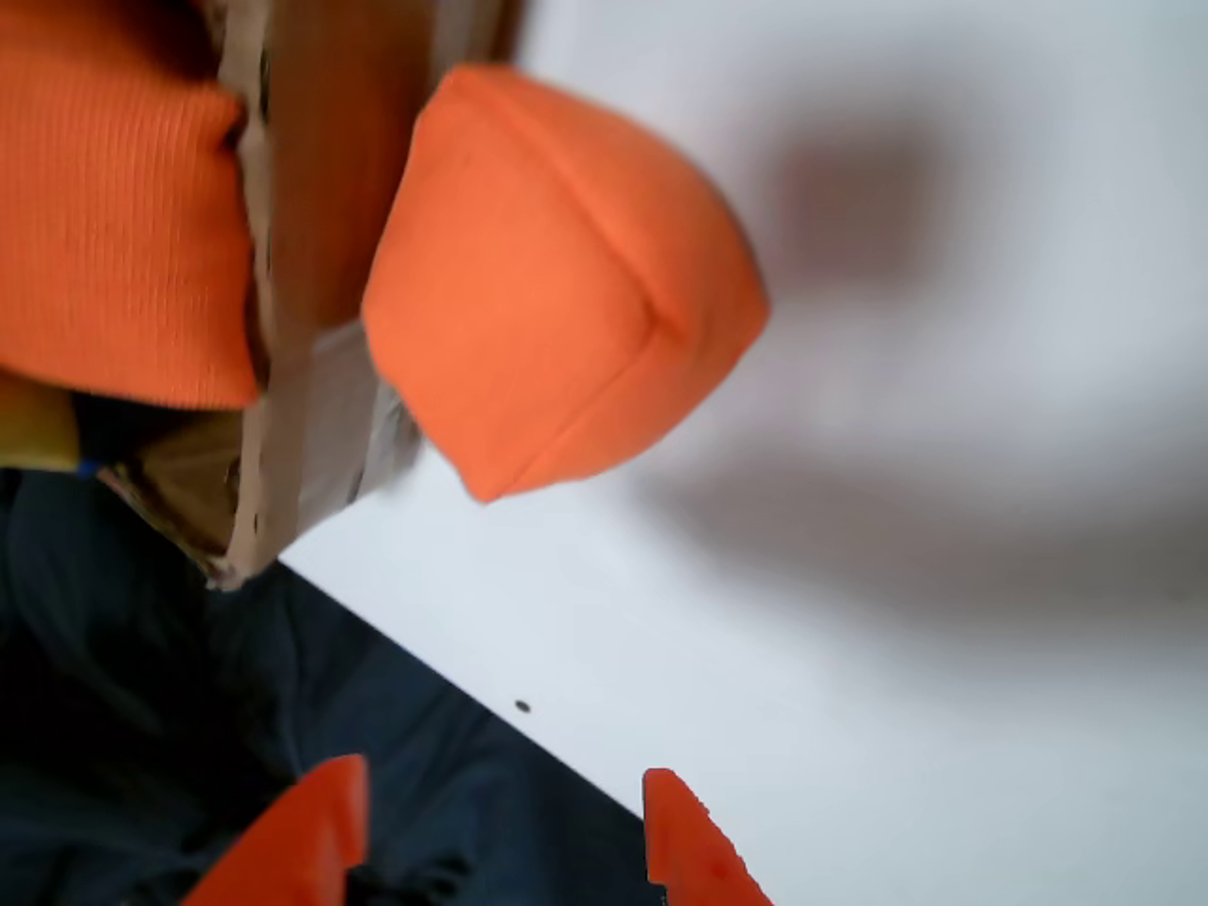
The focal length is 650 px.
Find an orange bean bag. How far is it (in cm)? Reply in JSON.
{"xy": [563, 293], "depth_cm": 8.5}
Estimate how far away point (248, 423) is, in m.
0.11
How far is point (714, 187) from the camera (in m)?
0.11
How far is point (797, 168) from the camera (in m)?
0.11
